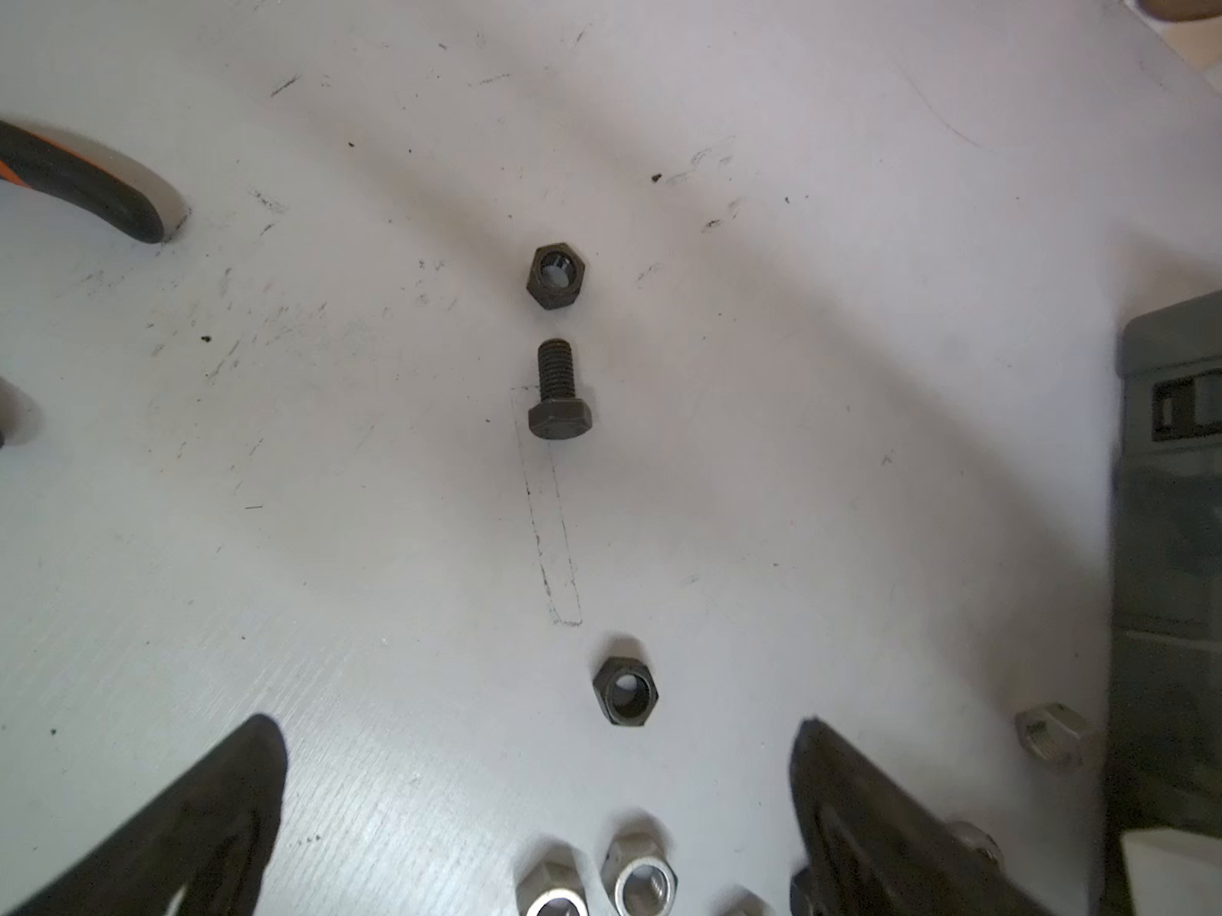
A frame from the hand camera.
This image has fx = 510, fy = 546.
Query: Would sliding the silver nut seen at x=1054, y=733 a little leftward in the image bring it nearer to the black nut seen at x=625, y=684?
Result: yes
Query: If the image were mirrored left-to-right, which side would the silver nut seen at x=1054, y=733 be on relative to the stubby black bolt seen at x=563, y=413, right or left?
Result: left
